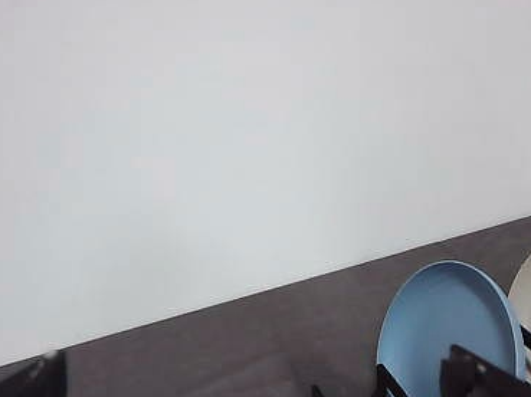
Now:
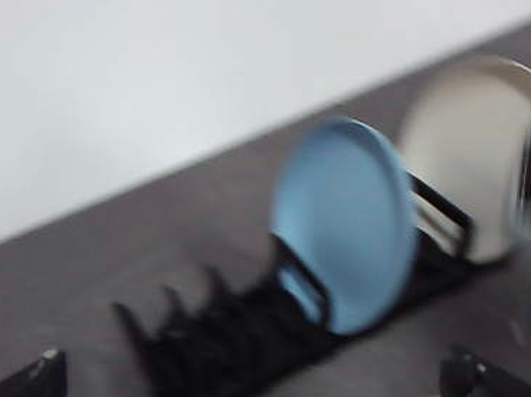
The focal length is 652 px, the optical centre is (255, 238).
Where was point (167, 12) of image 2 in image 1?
[298, 149]
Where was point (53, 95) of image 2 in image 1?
[187, 210]
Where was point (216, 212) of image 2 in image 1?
[319, 334]
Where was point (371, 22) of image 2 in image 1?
[485, 174]
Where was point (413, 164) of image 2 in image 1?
[523, 314]
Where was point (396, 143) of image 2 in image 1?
[508, 291]
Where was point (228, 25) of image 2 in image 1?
[350, 164]
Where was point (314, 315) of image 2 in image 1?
out of view
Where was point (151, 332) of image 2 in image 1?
out of view
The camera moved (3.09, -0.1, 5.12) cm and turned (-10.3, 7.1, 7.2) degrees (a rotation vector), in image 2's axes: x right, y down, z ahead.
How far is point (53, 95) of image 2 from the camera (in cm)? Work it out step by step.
Match in image 1: (187, 210)
Lens distortion: small
Without the rotation = (187, 210) rotated by (10.3, -7.1, -7.2) degrees = (90, 103)
Shift in x = 90 − 53 = 37 px
Pixels from centre = 90 − 255 = -165 px
Depth = (focal length × move right − pixels from centre × move ahead) ÷ shift = (652 × 3.09 − (-165) × 5.12) ÷ 37 = (2014.68 − (-844.8)) ÷ 37 = 2859.48 ÷ 37 = 77.3 cm
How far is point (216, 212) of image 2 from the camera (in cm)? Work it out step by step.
Match in image 1: (319, 334)
Lens distortion: small
Without the rotation = (319, 334) rotated by (10.3, -7.1, -7.2) degrees = (242, 212)
Shift in x = 242 − 216 = 26 px
Pixels from centre = 242 − 255 = -13 px
Depth = (focal length × move right − pixels from centre × move ahead) ÷ shift = (652 × 3.09 − (-13) × 5.12) ÷ 26 = (2014.68 − (-66.56)) ÷ 26 = 2081.24 ÷ 26 = 80.0 cm
